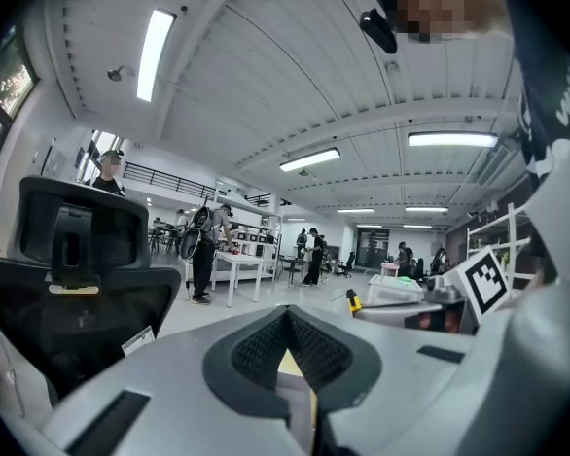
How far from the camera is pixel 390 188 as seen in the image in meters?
3.338

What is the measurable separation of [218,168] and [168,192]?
1527 mm

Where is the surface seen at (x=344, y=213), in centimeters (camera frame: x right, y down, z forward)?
(195.6, -48.7, 461.5)

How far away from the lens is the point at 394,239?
461.9cm

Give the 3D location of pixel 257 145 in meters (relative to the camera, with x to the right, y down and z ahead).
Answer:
(-0.550, -1.677, 2.727)

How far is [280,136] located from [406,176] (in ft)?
9.291

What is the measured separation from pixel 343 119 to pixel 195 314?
10.941ft

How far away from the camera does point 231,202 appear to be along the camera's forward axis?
3.108 meters

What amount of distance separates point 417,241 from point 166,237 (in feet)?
27.289

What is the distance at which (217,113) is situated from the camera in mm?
1896

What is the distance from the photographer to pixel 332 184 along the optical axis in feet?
12.597

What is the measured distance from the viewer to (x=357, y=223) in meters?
4.781

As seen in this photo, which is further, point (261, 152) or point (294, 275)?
point (294, 275)

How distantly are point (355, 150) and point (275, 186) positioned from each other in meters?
2.487

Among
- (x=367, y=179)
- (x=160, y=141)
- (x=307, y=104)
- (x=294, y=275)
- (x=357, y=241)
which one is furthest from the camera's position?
(x=357, y=241)

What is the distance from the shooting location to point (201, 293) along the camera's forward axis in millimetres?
1933

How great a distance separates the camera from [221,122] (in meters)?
2.095

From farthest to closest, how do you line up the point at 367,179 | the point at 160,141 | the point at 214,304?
1. the point at 367,179
2. the point at 160,141
3. the point at 214,304

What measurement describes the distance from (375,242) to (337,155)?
12.693 ft

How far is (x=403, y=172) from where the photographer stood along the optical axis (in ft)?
8.542

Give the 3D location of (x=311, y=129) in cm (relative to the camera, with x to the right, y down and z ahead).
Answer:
(43.4, -158.4, 211.0)

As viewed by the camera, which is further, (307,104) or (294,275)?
(294,275)

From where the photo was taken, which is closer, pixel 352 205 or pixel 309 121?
pixel 309 121
